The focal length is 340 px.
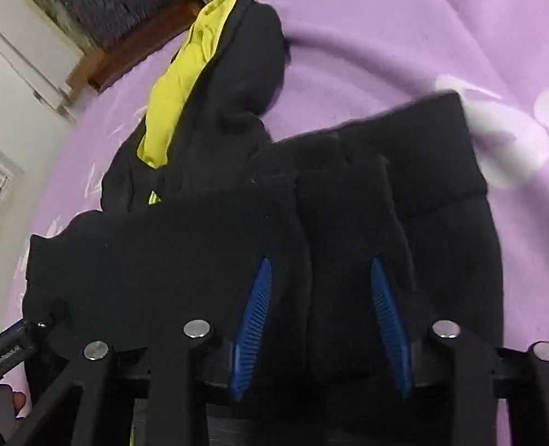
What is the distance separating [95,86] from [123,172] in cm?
132.2

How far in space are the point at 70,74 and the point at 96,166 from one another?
1126 mm

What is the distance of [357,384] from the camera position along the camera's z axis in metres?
0.12

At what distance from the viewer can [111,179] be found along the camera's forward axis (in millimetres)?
278

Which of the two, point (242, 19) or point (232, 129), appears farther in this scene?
point (242, 19)

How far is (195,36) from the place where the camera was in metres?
0.28

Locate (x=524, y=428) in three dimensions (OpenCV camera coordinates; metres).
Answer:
(0.053, 0.050, 0.051)

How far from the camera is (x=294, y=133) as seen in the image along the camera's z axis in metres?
0.20

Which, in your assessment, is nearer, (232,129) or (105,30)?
(232,129)

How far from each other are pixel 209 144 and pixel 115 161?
0.424ft

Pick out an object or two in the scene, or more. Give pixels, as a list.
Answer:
- jacket (213, 238)

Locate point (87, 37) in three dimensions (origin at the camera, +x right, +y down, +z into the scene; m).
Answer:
(-0.871, -0.779, 1.189)

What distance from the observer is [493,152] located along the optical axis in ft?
0.41

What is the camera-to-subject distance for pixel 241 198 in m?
0.17

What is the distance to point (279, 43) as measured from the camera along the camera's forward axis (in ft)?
0.80

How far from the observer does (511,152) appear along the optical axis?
0.12 meters

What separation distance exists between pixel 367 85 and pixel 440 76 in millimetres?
49

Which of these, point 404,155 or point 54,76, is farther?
point 54,76
